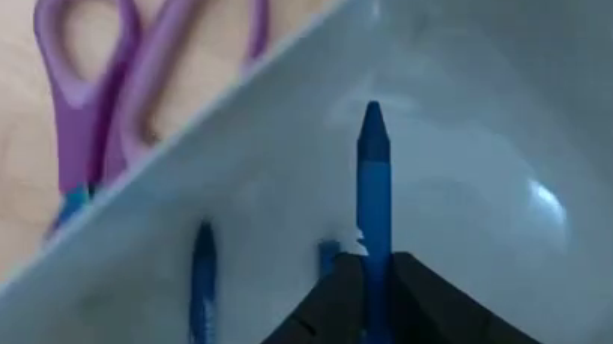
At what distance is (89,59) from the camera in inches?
6.84

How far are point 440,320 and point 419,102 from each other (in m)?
0.116

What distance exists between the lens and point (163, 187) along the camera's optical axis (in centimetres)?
16.8

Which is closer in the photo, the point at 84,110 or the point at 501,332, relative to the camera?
the point at 501,332

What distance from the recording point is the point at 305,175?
174 mm

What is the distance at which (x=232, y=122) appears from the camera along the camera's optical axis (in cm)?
17.0

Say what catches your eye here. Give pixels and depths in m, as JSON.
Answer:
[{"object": "blue pen", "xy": [371, 242], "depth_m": 0.101}]

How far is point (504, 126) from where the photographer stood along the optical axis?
17.5 cm

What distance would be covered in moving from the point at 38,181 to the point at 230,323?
85 millimetres

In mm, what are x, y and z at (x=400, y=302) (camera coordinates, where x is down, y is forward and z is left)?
(24, 88, -17)

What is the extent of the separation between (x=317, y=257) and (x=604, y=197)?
0.355 feet

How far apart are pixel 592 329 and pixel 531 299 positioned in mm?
27

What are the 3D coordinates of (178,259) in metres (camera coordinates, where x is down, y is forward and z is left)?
(0.031, 0.173, 0.045)

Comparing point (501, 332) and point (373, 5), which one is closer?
point (501, 332)

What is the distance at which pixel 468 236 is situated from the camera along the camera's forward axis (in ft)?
0.570

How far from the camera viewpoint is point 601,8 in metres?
0.171

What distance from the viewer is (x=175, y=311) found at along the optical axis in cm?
17.3

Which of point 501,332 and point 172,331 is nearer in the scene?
point 501,332
